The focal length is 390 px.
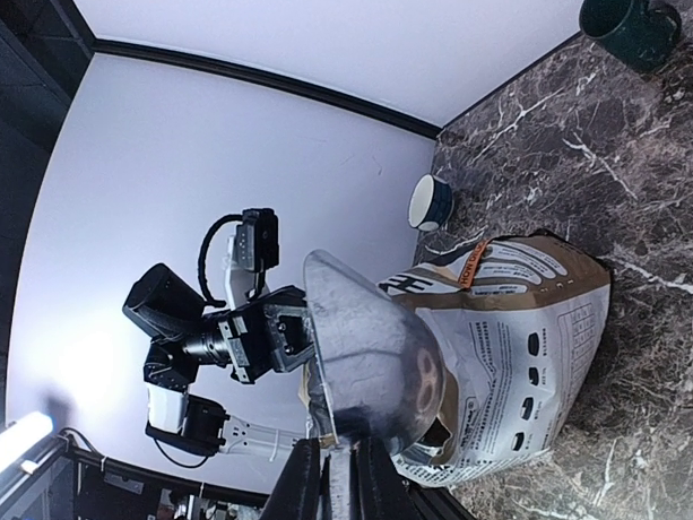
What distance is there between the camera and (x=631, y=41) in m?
0.28

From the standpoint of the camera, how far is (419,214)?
75.5 cm

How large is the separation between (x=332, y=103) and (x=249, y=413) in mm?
773

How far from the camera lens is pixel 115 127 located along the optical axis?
2.564 ft

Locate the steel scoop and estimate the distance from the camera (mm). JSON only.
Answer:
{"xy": [365, 347], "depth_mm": 102}

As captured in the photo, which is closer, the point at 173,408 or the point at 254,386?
the point at 173,408

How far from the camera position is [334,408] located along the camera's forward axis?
0.09 m

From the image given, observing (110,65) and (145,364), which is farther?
(110,65)

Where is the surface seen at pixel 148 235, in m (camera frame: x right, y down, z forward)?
(-0.446, -0.054, 0.796)

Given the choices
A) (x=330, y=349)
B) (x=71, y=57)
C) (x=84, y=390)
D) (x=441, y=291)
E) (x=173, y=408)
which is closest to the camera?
(x=330, y=349)

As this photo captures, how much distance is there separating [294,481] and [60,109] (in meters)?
3.88

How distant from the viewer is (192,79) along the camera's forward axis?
834 millimetres

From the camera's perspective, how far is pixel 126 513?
0.78 meters

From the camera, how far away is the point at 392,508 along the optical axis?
62mm

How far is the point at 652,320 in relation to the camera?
0.28m

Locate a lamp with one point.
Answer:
(15, 439)

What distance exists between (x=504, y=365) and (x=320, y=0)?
0.64 m

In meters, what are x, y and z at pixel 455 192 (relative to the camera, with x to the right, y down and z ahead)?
(0.221, -0.136, 0.761)

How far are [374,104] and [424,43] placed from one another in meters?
0.29
